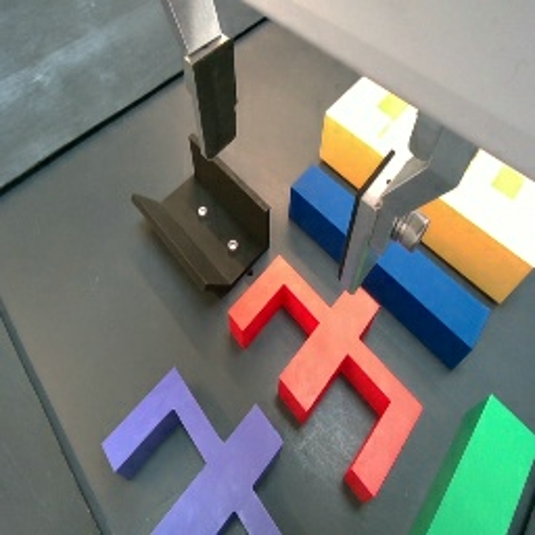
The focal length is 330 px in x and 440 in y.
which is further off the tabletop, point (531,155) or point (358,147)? Point (531,155).
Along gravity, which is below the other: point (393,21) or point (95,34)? Point (95,34).
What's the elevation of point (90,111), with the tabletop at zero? 1.8 cm.
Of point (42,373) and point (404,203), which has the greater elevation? Point (404,203).
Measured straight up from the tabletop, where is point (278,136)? 0.0 cm.
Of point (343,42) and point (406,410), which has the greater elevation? Point (343,42).
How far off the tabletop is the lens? 28.4 cm.
